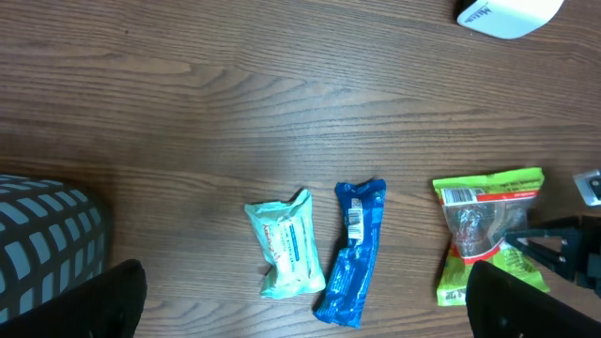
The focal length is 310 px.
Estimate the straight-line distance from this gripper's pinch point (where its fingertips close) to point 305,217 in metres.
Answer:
0.258

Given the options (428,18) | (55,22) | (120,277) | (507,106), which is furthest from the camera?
(507,106)

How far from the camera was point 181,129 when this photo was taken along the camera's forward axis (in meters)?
0.347

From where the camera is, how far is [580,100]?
1.356 feet

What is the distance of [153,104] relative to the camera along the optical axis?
0.340 meters

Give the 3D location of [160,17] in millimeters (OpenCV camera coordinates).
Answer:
(-154, -166, 329)

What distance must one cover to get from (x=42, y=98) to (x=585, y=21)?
666 mm

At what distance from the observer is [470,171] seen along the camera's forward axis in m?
0.404

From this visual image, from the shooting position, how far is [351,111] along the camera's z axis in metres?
0.372

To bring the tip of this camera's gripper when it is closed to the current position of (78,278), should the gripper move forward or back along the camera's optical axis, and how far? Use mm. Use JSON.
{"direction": "forward", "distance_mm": 156}

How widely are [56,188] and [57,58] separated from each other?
14.8cm

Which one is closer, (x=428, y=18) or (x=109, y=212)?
(x=109, y=212)

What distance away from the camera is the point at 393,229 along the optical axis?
400 millimetres

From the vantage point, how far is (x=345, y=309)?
1.234 ft

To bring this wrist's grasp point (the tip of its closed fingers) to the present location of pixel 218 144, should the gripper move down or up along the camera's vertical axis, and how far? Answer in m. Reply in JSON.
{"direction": "up", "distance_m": 0.064}

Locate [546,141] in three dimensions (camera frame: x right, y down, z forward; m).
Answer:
(0.335, -0.039, 0.414)

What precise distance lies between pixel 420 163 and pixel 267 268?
237 mm

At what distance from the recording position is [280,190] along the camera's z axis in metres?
0.372

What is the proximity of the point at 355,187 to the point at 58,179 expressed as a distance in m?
0.341

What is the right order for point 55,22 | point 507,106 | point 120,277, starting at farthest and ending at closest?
point 507,106 > point 55,22 > point 120,277

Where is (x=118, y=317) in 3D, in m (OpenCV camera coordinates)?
(-0.052, 0.042, 0.086)

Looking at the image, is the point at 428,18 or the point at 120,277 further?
the point at 428,18

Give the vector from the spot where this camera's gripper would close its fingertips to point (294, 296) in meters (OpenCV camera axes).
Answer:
(-0.008, 0.129, 0.298)

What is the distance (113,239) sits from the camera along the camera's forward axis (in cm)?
35.2

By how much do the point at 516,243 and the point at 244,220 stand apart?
351 millimetres

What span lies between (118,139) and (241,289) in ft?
0.753

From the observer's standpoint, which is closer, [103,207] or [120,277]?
[120,277]
